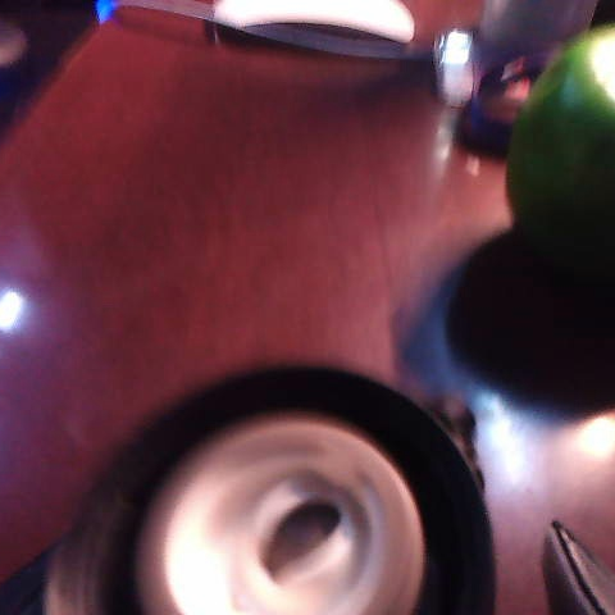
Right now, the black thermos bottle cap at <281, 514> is 0.9 centimeters from the gripper tips.
